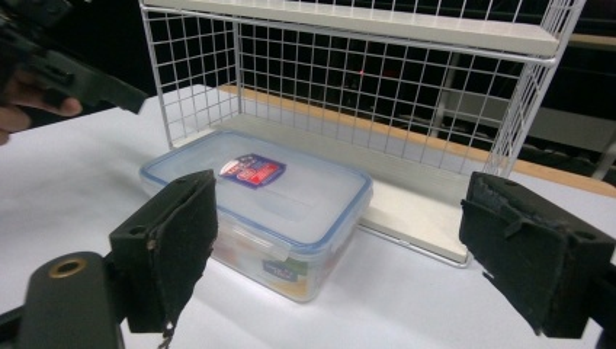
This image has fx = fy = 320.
Prompt: What's the z-distance of the surface at (378, 247) from the camera?
1: 0.19m 2: 0.31m
Response: 2

Prompt: At what distance from the camera does the surface at (161, 165) appear?
1: 0.21m 2: 0.29m
Response: 2

Prompt: Depth estimate for the surface at (39, 245), please.
1: 0.29m 2: 0.09m 3: 0.05m 4: 0.16m
Response: 1

Prompt: Give me the depth of the surface at (42, 151).
1: 0.43m 2: 0.20m
Response: 1

Prompt: Tell me the distance between the surface at (39, 245) and the surface at (42, 151).
1: 0.36m 2: 1.07m 3: 0.62m 4: 0.21m
Response: 4

Prompt: Measure how far the surface at (378, 247) and the surface at (507, 237) are from each other.
1: 0.24m 2: 0.46m 3: 0.13m 4: 0.07m
Response: 1

Prompt: As seen in the photo, which lies farther from the camera: the surface at (35, 150) or the surface at (507, 237)?
1: the surface at (507, 237) 2: the surface at (35, 150)
Response: 2

